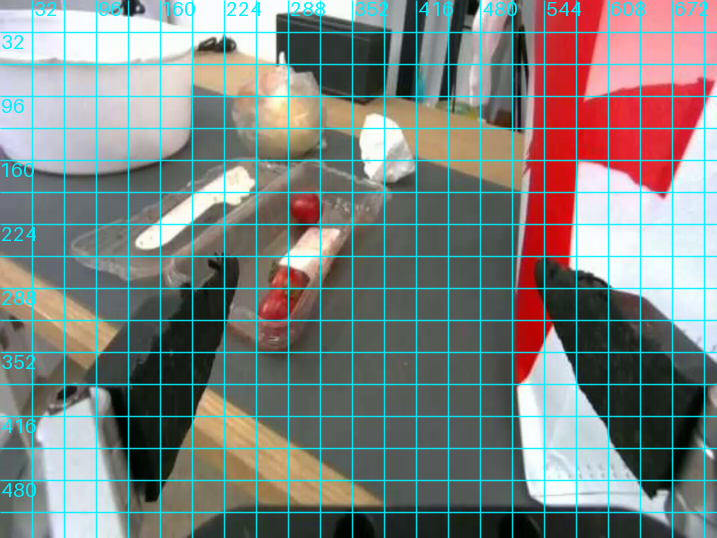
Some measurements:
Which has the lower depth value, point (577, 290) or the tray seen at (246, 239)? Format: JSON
{"estimate": "point (577, 290)"}
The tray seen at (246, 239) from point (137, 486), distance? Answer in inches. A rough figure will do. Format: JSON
{"estimate_in": 10}
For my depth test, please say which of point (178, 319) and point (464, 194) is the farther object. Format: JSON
{"estimate": "point (464, 194)"}
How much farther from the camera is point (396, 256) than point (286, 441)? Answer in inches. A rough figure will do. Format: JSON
{"estimate_in": 5}
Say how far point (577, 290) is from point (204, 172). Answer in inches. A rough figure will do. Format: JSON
{"estimate_in": 16}
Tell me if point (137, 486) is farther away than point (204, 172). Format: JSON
{"estimate": false}
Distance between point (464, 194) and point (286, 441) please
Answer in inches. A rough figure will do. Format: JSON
{"estimate_in": 13}
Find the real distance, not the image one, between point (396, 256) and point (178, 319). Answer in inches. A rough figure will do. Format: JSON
{"estimate_in": 10}
